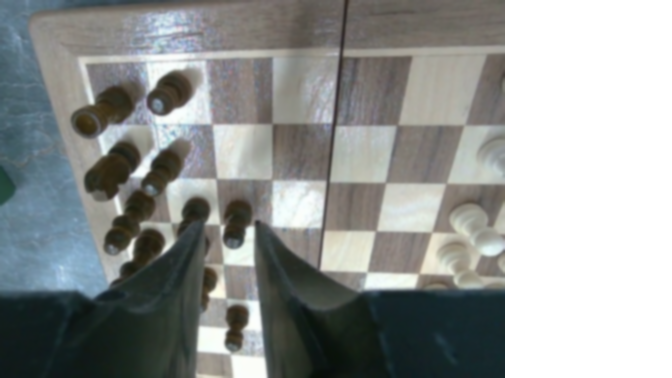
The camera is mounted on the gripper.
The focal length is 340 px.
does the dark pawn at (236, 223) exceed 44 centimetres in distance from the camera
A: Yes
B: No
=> B
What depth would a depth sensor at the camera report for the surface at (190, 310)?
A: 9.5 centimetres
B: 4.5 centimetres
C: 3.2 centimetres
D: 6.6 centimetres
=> A
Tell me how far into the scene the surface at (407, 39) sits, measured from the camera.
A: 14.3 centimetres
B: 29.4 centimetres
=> A
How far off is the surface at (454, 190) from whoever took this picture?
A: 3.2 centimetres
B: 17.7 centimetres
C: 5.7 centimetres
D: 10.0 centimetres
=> B
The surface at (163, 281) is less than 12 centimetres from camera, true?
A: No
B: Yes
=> B
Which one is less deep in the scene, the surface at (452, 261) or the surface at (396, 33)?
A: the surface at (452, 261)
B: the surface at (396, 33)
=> B
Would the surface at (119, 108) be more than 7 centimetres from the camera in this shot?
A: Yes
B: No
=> A
